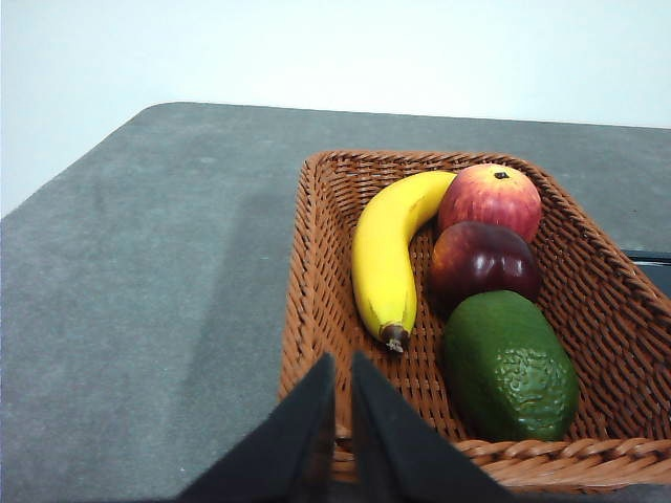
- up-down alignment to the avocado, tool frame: Down: 4.9cm.
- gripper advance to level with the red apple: 20.3cm.
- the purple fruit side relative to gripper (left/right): Right.
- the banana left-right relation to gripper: Right.
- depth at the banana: 29.6cm.
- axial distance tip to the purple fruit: 14.6cm.
